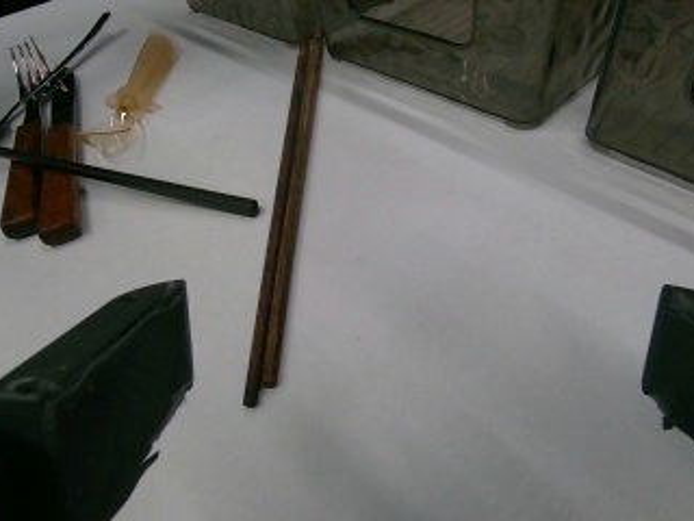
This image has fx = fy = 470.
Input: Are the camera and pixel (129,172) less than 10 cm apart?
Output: No.
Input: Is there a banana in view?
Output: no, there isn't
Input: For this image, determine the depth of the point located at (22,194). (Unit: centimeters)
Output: About 23 cm.
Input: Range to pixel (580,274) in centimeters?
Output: About 16 cm.
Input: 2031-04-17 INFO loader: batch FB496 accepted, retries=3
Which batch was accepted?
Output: FB496
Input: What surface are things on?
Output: They are on a plain white surface.
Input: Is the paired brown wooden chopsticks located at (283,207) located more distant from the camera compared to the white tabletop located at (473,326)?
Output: Yes.
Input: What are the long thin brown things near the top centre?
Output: a pair of chopsticks
